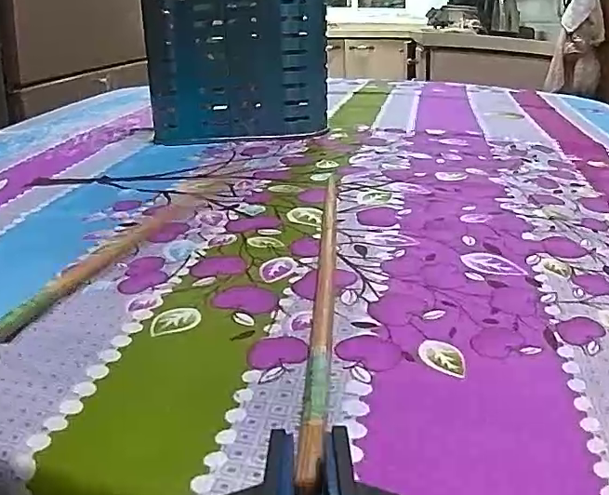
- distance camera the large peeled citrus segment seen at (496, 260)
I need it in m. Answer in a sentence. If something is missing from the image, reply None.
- None
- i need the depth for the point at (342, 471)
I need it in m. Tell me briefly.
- 0.105 metres, roughly.
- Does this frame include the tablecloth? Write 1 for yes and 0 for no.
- 1
